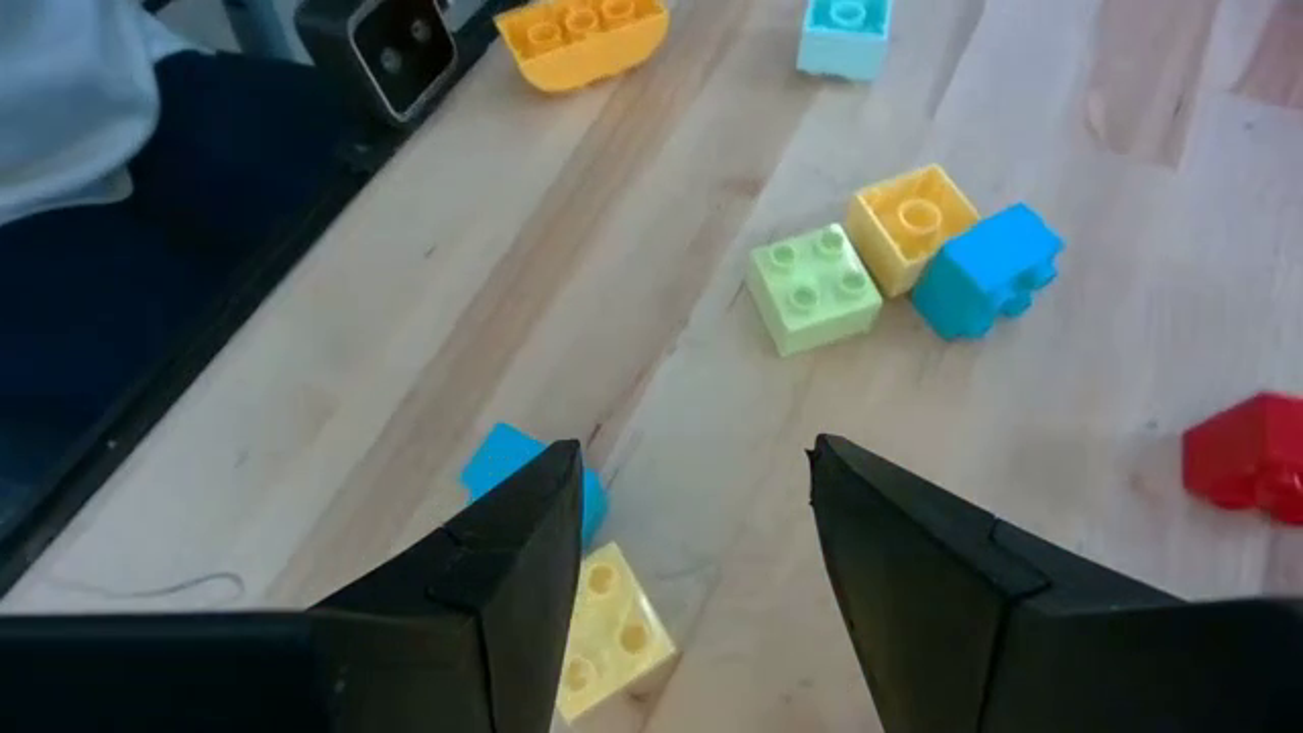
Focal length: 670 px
- If a cloth is pulled across the picture starting from the right edge, which gets covered first: the yellow block at (911, 212) or the orange curved block at (577, 39)?
1) the yellow block
2) the orange curved block
- 1
- To centre the blue block at (992, 265), which direction would be counterproductive to pan, left or right?
1) left
2) right
- 1
- To stack the orange curved block at (577, 39) on top of the green block at (811, 288), which way across the picture must the orange curved block at (577, 39) be moved, right or left?
1) right
2) left
- 1
